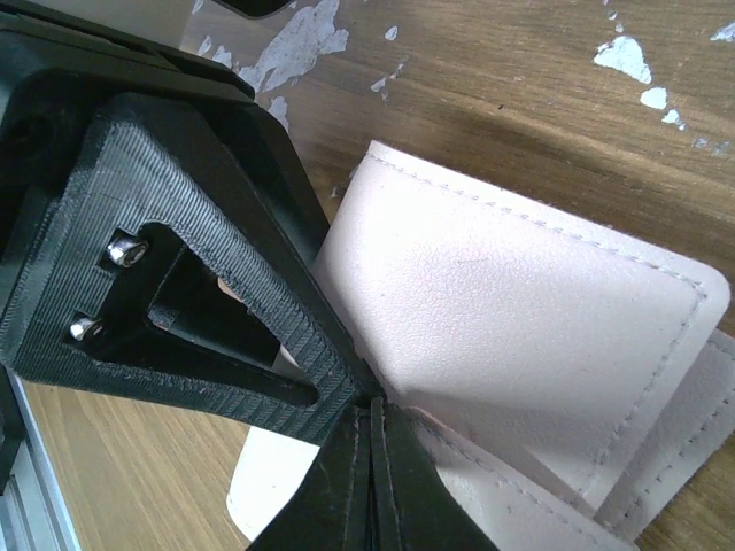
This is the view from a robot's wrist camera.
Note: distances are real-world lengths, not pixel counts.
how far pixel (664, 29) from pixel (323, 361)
Close to 10 cm.
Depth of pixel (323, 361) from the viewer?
The depth is 9 cm.
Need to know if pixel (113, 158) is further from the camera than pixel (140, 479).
No
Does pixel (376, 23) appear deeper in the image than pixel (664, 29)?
Yes
